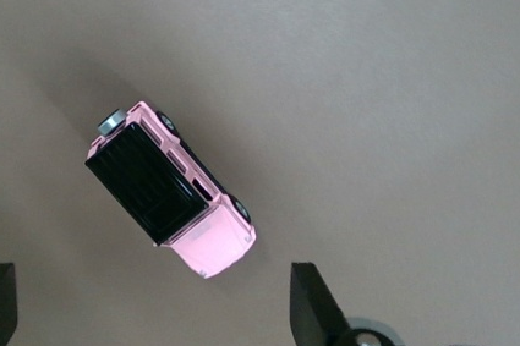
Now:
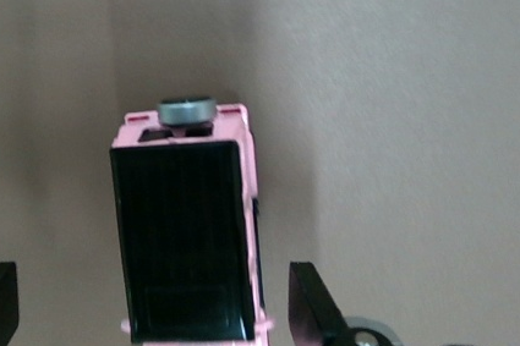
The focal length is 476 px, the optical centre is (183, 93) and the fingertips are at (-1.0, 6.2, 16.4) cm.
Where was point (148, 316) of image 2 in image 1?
[154, 226]
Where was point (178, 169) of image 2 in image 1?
[117, 151]
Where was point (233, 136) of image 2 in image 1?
[137, 119]
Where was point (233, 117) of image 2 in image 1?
[137, 110]
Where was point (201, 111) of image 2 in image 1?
[117, 118]
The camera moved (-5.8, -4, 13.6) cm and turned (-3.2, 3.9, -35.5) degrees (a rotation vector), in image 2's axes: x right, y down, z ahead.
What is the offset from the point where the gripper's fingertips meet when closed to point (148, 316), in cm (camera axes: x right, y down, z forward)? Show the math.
In image 1: (154, 226)
Lens distortion: small
Without the rotation = (154, 226) rotated by (3.2, -3.9, 35.5) degrees = (60, 150)
Disparity in y = 150 - 316 = -166 px
Pixels from centre = 150 - 93 = 57 px
Depth = (focal length * move down - pixels from centre * move ahead) / disparity = (476 * (-4) - 57 * 13.6) / (-166) = (-1904 - 775.2) / (-166) = -2679.2 / (-166) = 16.1 cm
Right of the camera = (x - centre x) * depth / focal length = (148 - 183) * 16.1 / 476 = -1.2 cm
Down from the camera = (y - centre y) * depth / focal length = (316 - 93) * 16.1 / 476 = 7.5 cm
Offset = (right, down, depth) - fingertips = (-1.2, 7.5, 16.1) - (-1.0, 6.2, 16.4) = (-0.2, 1.3, -0.3) cm
If I closed now, would that point be between the fingertips? maybe
